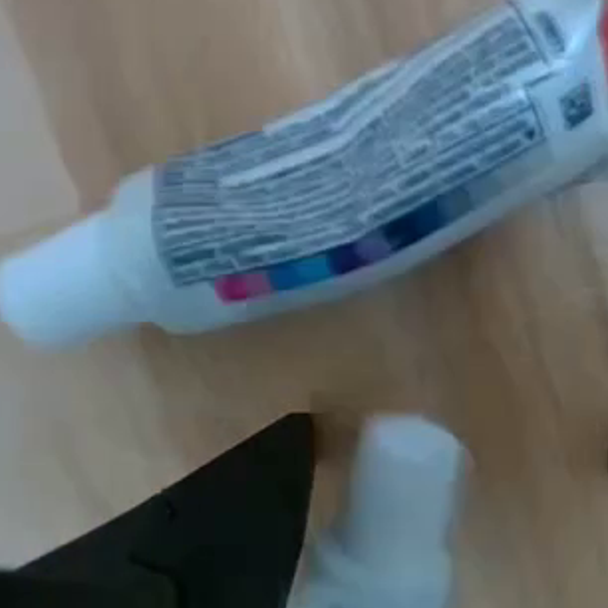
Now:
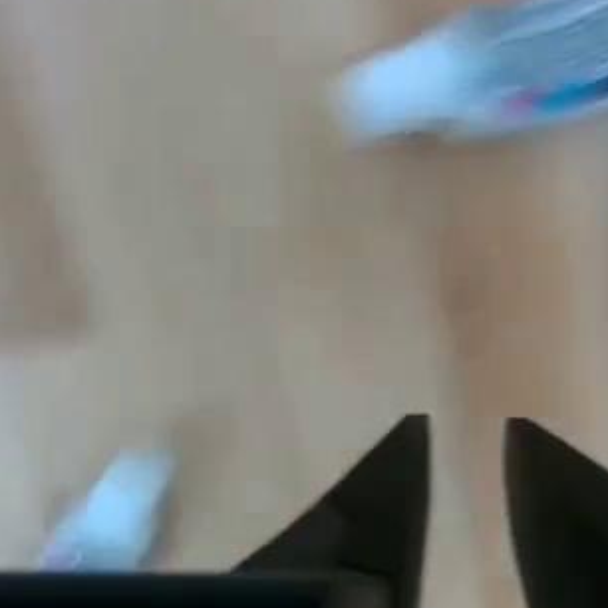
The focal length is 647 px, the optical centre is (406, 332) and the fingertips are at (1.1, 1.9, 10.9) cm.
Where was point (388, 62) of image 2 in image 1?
[25, 257]
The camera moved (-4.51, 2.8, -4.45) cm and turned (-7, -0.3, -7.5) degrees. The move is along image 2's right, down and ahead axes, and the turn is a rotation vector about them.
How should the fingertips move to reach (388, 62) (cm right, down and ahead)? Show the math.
In image 1: (25, 257)
Lens distortion: small
With the camera's turn undone = (25, 257) rotated by (7, 0.3, 7.5) degrees = (38, 125)
Parallax in x = 38 - 388 = -350 px
Pixels from centre = 38 - 406 = -368 px
Depth = (focal length * move right - pixels from centre * move ahead) / parallax = (647 * (-4.51) - (-368) * (-4.45)) / (-350) = (-2917.97 - 1637.6) / (-350) = -4555.57 / (-350) = 13.0 cm
Right of the camera = (x - centre x) * depth / focal length = (388 - 406) * 13.0 / 647 = -0.4 cm
Down from the camera = (y - centre y) * depth / focal length = (62 - 332) * 13.0 / 647 = -5.4 cm
Offset = (right, down, depth) - fingertips = (-0.4, -5.4, 13.0) - (1.1, 1.9, 10.9) = (-1.5, -7.3, 2.1) cm
Between the fingers? no
